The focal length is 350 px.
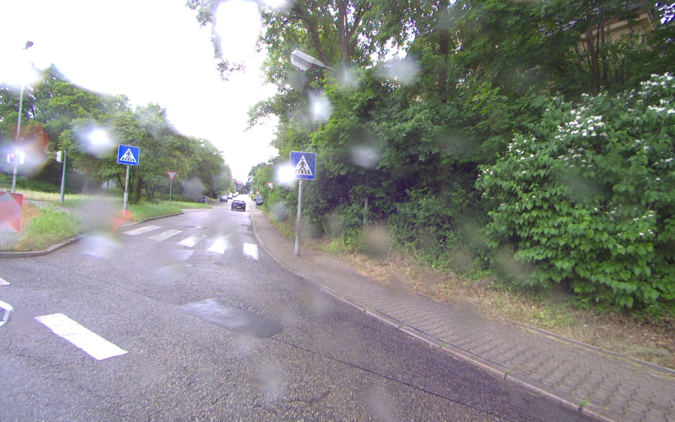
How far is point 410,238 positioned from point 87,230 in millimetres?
9304

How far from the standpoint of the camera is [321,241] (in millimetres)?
13394

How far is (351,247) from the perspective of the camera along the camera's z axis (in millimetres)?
10978

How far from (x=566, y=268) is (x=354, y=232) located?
638cm

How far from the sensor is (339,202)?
1388 cm

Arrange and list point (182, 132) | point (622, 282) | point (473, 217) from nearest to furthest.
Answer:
point (622, 282) < point (473, 217) < point (182, 132)

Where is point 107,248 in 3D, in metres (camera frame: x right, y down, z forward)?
(-5.78, 0.68, 8.67)

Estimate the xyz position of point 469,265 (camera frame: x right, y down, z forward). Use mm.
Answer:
(3072, 1021, 8194)

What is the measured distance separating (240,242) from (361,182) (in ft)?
18.4

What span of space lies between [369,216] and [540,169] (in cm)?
556

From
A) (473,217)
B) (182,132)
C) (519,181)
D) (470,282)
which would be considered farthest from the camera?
(182,132)

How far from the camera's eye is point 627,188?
4.87 metres

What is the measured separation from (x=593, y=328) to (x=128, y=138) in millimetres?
19654

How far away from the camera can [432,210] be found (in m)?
8.54

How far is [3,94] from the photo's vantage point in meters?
39.0

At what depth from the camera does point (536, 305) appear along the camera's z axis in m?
6.26

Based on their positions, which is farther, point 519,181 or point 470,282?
point 470,282

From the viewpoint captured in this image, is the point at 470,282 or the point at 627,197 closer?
the point at 627,197

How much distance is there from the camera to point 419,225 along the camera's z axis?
887 cm

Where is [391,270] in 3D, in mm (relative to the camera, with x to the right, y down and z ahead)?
(1304, 1215, 8680)

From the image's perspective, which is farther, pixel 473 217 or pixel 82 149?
pixel 82 149

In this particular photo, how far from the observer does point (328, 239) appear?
1313 centimetres

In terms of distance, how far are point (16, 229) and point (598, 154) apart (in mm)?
10575
